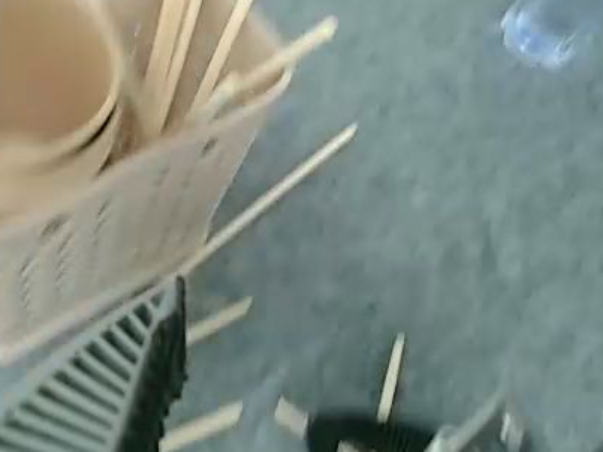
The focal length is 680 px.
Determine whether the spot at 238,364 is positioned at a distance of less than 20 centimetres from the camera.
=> no
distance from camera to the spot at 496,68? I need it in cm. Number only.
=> 52.4
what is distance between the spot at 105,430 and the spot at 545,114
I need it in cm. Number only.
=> 49.9
